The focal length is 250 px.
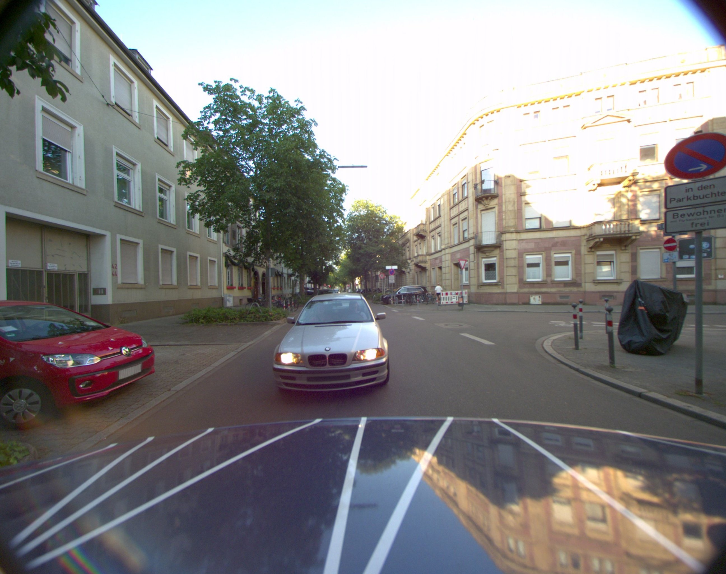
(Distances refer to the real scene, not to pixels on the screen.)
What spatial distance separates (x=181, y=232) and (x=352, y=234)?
22.7 meters

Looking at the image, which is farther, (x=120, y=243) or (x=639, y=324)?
(x=120, y=243)

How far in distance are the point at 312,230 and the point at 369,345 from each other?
10893 millimetres

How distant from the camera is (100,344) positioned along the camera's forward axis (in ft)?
12.7

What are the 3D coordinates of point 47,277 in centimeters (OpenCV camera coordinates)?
(-1086, -43, 874)

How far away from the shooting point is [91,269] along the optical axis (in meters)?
10.2

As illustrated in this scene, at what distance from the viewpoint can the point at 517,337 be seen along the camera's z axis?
26.3 ft

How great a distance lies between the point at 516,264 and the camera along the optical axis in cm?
1760

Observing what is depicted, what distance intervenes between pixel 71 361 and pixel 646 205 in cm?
2535

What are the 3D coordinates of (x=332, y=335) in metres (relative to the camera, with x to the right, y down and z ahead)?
(-0.53, 0.76, 4.25)

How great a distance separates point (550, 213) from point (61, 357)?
22212 millimetres

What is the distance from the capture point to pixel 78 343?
12.1 feet

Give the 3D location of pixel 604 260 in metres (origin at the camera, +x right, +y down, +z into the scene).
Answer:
(15.37, -1.87, 16.29)

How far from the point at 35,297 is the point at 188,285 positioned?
7436 millimetres

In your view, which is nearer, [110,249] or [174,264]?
[110,249]

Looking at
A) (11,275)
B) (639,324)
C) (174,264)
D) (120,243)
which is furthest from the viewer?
(174,264)

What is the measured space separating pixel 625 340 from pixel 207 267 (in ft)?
69.6

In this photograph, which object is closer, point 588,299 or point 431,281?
point 588,299

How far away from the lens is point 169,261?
14321 millimetres

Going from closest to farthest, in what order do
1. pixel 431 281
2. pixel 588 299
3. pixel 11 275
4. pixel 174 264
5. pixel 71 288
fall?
1. pixel 11 275
2. pixel 71 288
3. pixel 174 264
4. pixel 588 299
5. pixel 431 281

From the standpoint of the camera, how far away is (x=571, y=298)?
16748 mm

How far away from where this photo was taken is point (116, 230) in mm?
10757

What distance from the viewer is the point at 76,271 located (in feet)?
31.9
